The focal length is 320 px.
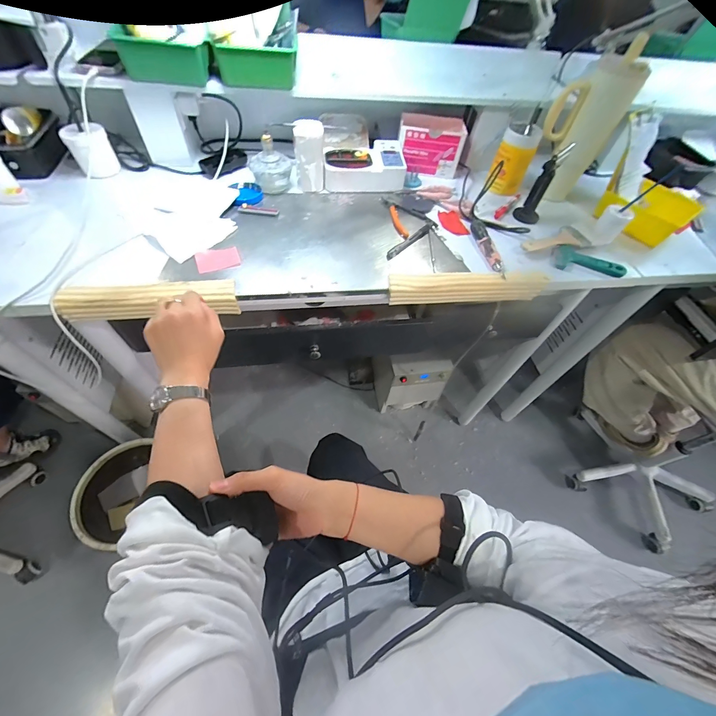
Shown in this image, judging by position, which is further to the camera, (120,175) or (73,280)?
(120,175)

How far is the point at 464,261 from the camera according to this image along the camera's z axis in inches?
25.55

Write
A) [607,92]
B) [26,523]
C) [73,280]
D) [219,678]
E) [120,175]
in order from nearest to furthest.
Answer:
[219,678] < [73,280] < [607,92] < [120,175] < [26,523]

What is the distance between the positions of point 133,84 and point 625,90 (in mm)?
924

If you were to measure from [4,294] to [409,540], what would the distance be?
0.698m

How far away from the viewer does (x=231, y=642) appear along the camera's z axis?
236 mm

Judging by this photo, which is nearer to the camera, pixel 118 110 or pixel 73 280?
pixel 73 280

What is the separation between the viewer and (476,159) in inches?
31.37

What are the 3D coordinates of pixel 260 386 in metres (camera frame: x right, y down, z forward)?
(-0.395, 0.117, 1.302)

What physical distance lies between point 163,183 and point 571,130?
88.3 centimetres

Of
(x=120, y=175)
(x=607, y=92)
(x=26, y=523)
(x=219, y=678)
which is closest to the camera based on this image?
(x=219, y=678)

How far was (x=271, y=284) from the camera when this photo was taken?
0.566 metres

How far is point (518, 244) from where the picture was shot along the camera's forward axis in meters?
0.668

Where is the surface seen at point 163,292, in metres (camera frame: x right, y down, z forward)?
(-0.321, -0.109, 0.530)

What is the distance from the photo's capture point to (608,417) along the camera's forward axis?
1135 mm

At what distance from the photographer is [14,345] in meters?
0.638

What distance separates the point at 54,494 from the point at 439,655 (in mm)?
1380

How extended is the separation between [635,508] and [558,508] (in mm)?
252

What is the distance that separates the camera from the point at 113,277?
0.541 meters

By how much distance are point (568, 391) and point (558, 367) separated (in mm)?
485

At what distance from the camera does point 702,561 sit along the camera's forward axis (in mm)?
1262

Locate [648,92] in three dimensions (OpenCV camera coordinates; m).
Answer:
(1.063, -0.973, 1.174)

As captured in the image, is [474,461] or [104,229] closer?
[104,229]
